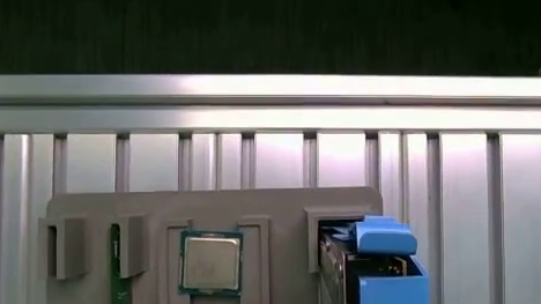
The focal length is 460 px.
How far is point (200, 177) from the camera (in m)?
0.287
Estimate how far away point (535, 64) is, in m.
1.113
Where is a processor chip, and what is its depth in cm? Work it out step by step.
Pixel: (212, 254)
Opposite edges: (209, 293), (211, 231)
Apparent span = sqrt((211 - 209)^2 + (293 - 231)^2) = 62 px
True span ≈ 3.6 cm
Depth = focal length * true span / apparent span = 460 * 3.6 / 62 = 26.7 cm
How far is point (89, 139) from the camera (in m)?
0.285
